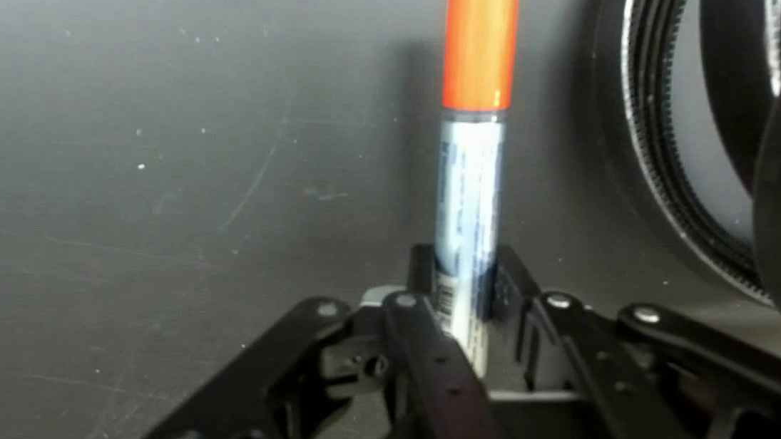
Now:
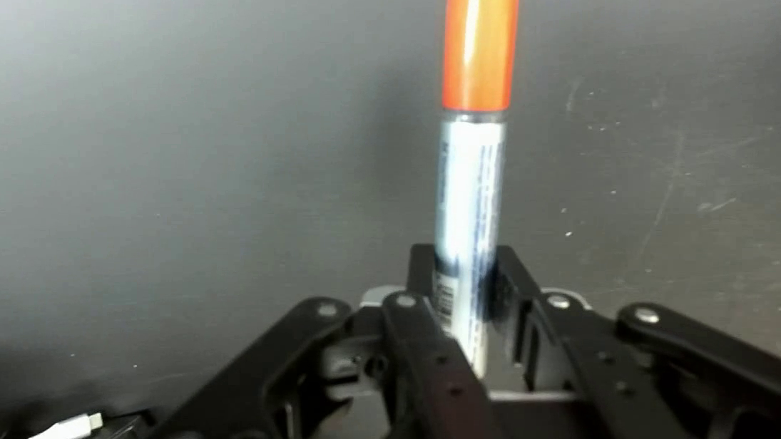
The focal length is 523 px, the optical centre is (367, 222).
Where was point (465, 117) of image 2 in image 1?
moved
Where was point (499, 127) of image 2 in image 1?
moved
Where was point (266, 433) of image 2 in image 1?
on the gripper
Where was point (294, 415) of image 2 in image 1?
on the gripper
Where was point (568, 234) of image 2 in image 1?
[141, 167]
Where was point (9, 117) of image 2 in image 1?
out of view
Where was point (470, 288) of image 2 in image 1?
moved
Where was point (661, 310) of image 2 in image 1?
on the gripper
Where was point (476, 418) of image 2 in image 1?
on the gripper
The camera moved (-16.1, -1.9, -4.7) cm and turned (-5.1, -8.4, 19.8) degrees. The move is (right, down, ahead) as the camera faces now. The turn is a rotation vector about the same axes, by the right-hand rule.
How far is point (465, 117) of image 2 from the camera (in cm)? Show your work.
Match in image 1: it moved, so can't triangulate
Estimated depth ≈ 14.9 cm
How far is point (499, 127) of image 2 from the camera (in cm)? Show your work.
Match in image 1: it moved, so can't triangulate
Estimated depth ≈ 15.1 cm
